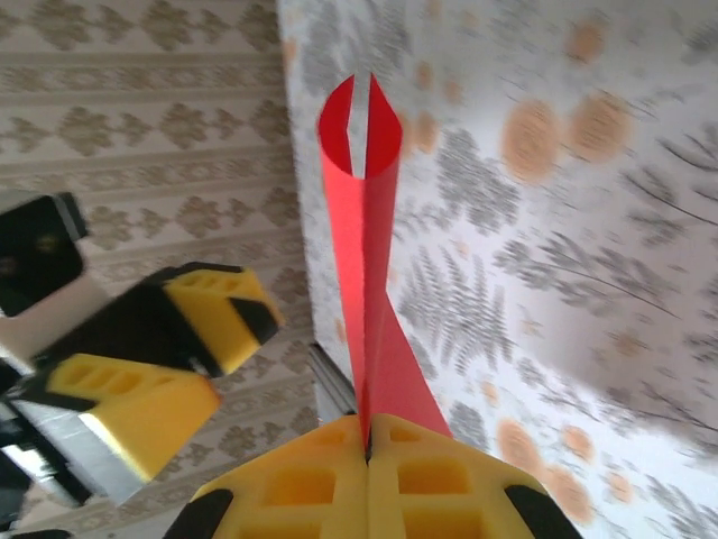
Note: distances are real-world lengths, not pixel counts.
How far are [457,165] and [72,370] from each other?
242 mm

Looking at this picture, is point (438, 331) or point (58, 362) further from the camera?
point (438, 331)

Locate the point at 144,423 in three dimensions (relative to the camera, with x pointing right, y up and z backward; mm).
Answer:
(-74, -53, -148)

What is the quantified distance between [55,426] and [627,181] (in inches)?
9.51

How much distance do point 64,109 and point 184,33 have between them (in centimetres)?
20.5

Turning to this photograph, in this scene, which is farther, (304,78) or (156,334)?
(304,78)

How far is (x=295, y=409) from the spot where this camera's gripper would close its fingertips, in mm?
804

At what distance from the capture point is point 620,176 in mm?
185

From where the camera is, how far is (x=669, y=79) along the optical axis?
16.1 cm

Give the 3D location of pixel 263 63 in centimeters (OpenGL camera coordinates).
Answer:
(-16.0, 33.0, -70.0)

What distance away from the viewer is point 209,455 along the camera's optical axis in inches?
31.74

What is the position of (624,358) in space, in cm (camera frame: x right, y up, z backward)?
(12.0, -4.1, -19.9)

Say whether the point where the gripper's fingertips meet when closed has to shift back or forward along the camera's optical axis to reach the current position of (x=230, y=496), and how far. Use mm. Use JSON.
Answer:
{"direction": "back", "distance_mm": 33}

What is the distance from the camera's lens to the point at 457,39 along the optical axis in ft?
0.889

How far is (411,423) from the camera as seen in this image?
8.5 centimetres

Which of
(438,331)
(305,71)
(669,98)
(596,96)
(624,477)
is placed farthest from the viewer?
(305,71)

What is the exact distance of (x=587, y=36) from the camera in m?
0.189

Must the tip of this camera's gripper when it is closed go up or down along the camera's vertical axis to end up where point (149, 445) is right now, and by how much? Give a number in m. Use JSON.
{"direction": "down", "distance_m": 0.025}

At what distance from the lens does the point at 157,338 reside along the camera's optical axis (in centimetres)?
22.5

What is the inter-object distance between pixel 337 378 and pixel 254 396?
21.8cm

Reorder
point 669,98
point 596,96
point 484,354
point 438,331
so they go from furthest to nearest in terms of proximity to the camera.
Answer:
point 438,331, point 484,354, point 596,96, point 669,98

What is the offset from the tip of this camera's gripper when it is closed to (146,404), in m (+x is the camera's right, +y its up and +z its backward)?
(-0.074, -0.010, -0.054)

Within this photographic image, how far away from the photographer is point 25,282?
0.181 meters

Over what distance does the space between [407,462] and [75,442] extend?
143 millimetres

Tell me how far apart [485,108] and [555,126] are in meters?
0.056

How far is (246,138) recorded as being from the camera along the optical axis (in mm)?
715
